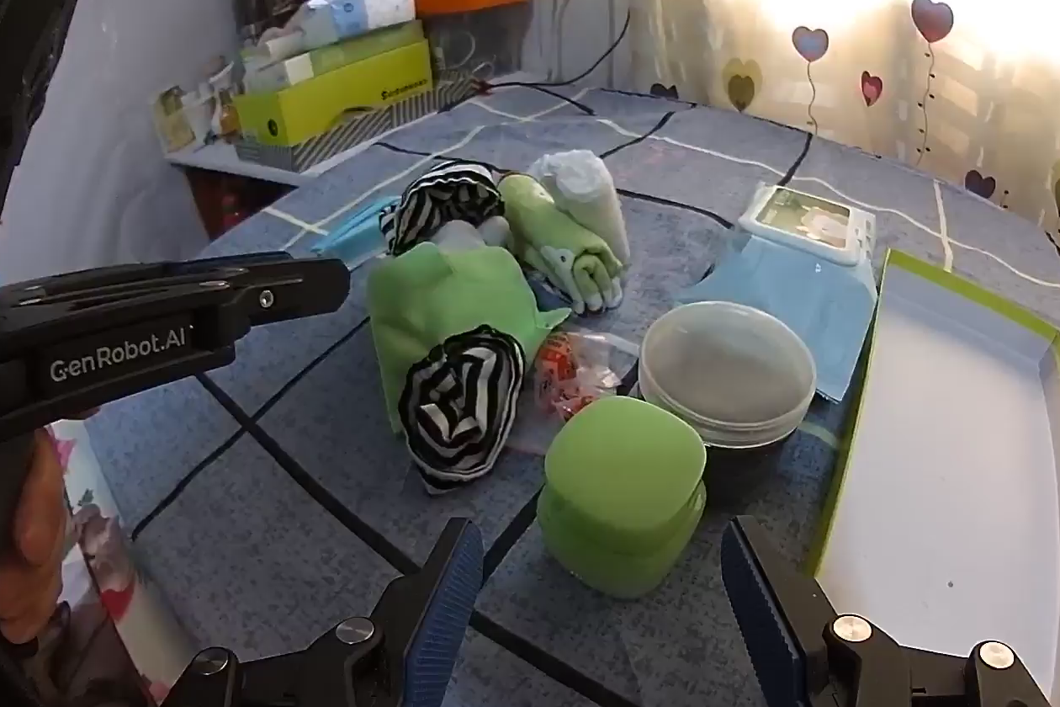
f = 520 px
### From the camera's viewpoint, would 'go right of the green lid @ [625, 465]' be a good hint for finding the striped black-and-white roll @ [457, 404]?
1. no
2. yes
1. no

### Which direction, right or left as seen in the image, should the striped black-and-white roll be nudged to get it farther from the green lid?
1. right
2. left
2. left

